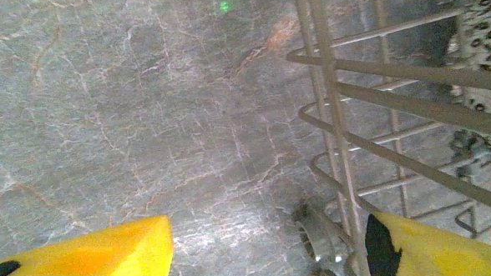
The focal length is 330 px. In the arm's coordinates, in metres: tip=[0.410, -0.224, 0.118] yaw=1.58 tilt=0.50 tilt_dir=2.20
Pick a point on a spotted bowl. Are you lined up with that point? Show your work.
Spotted bowl: at (483, 37)
Going straight down, the gripper lands at: (196, 143)
Offset right in the image ≈ 0.177 m
Offset up in the image ≈ 0.058 m
Image right, in the arm's axes = (cos(yaw), sin(yaw)) = (cos(1.58), sin(1.58)) = (-0.009, 1.000)
Image up, in the arm's axes = (-sin(yaw), cos(yaw)) = (-1.000, -0.009)
Move = offset right × image right + offset up × image up = 0.177 × (-0.009, 1.000) + 0.058 × (-1.000, -0.009) = (-0.060, 0.176) m
Goal = tip + move = (0.410, -0.224) + (-0.060, 0.176) = (0.350, -0.048) m
Length of the move = √((-0.060)² + 0.176²) = 0.186 m
Lined up (within 0.02 m)? 0.186 ≥ 0.02, so no
